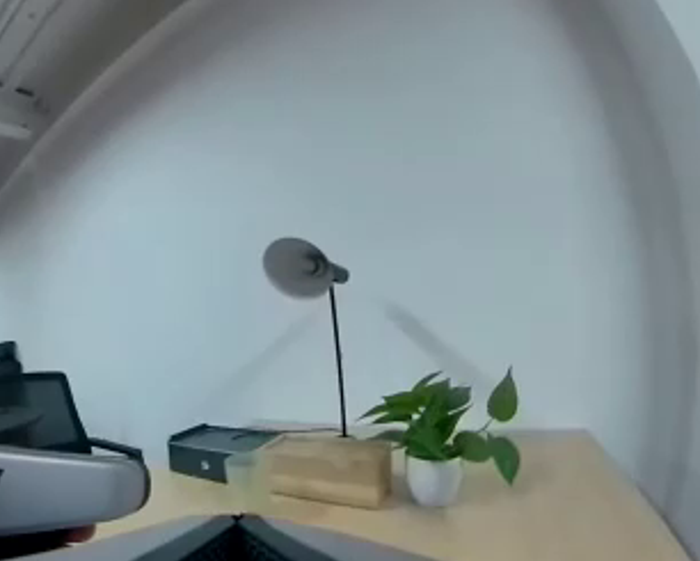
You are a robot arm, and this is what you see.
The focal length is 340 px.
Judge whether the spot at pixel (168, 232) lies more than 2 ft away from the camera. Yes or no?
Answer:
yes
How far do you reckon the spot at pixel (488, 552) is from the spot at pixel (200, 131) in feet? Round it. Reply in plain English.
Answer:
About 5 ft.
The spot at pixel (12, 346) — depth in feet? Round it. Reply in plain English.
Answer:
Roughly 6 ft from the viewpoint.
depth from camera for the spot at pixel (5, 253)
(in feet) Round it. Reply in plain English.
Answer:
The depth is 7 ft.
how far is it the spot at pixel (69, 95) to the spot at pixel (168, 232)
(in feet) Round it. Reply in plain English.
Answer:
Approximately 4 ft.
